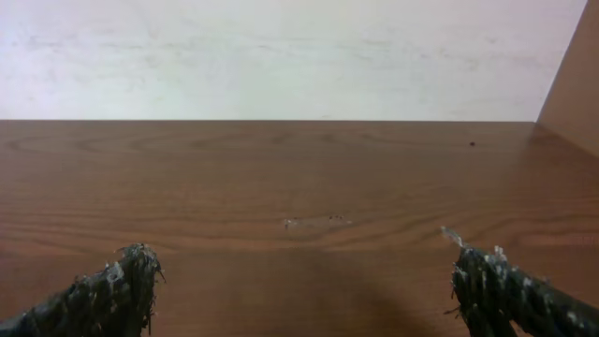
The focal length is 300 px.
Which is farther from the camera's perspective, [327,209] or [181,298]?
[327,209]

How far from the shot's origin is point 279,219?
14.36 inches

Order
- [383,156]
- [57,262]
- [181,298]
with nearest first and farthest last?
[181,298]
[57,262]
[383,156]

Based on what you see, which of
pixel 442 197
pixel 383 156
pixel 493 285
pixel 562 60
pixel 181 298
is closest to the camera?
pixel 493 285

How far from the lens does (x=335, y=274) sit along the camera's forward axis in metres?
0.298

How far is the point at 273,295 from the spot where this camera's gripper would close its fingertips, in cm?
20.1

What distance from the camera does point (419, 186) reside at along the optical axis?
43.2cm

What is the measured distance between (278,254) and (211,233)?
8.2 centimetres

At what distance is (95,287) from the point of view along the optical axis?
0.075 metres

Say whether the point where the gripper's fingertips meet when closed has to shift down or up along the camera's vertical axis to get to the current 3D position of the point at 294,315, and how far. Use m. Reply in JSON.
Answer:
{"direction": "down", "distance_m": 0.093}

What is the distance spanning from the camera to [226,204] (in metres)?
0.387

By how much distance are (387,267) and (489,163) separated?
311 millimetres

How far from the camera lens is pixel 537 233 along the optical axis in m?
0.354

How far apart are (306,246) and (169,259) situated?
0.141 m

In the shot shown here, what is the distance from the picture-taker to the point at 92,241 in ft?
1.067

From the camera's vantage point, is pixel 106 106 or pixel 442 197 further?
pixel 106 106

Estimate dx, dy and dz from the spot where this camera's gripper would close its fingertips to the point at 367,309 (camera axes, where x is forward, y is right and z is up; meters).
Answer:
(0.172, 0.063, -0.091)

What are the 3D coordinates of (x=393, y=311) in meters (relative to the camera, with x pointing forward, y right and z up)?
(0.266, 0.085, -0.127)

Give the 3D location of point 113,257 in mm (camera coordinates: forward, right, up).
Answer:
(307, -186, -93)

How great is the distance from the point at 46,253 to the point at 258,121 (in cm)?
39.8

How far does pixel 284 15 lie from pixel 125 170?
363mm

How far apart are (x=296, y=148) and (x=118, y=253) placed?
30.2cm

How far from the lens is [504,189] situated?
16.95 inches

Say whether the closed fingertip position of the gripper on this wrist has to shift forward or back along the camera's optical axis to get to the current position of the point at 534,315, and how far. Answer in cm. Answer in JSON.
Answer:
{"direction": "back", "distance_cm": 3.3}

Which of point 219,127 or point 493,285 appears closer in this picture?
point 493,285

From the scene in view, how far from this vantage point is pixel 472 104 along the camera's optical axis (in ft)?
2.047

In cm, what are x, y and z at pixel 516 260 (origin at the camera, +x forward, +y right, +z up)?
(31.8, 23.2, -10.0)
